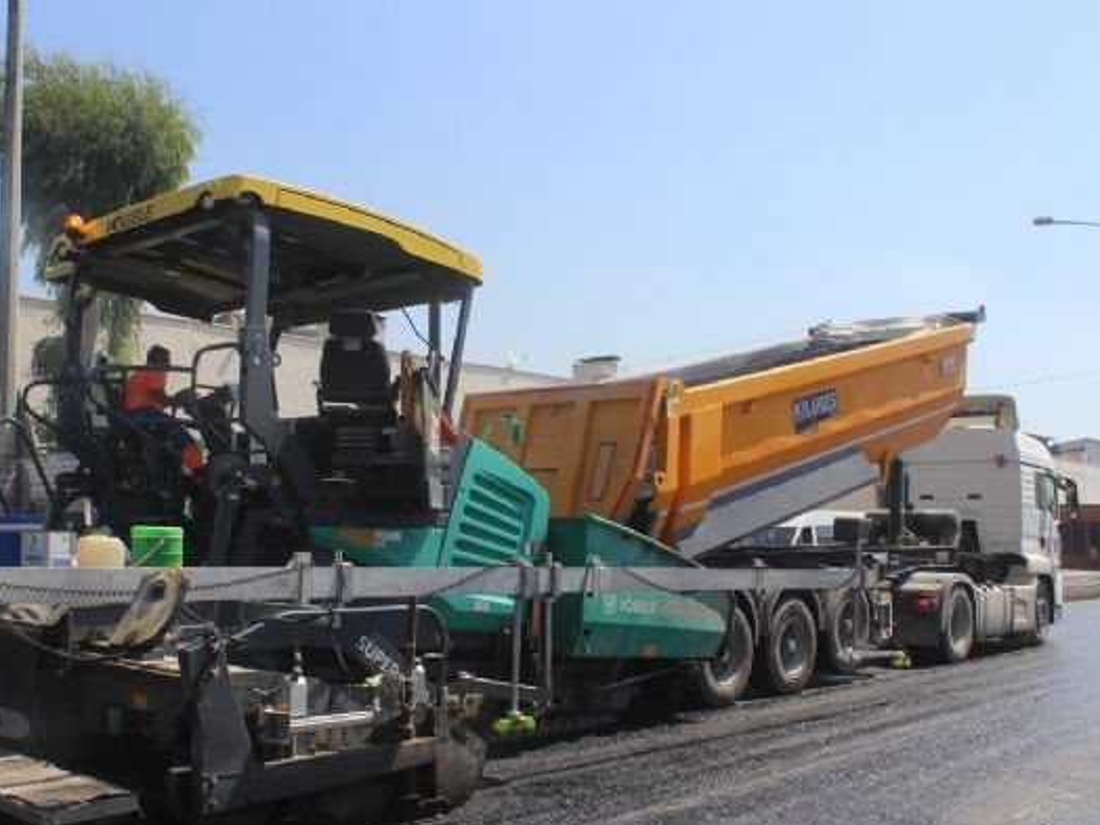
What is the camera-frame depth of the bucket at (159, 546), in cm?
518.8
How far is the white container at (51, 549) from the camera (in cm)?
483.6
